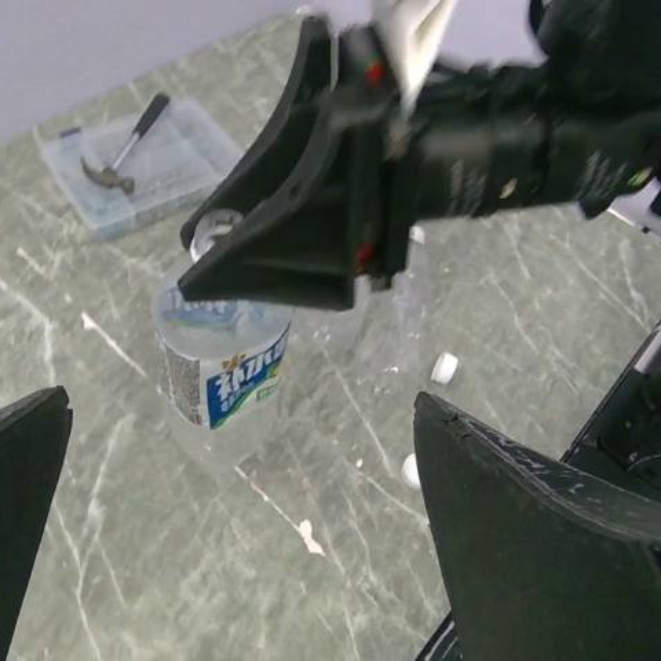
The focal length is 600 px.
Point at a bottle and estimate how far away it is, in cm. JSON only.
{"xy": [223, 338], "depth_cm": 30.3}
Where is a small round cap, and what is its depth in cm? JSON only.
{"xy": [446, 364], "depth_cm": 58.1}
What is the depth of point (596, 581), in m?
0.068
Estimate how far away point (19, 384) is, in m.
0.549
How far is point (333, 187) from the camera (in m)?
0.222
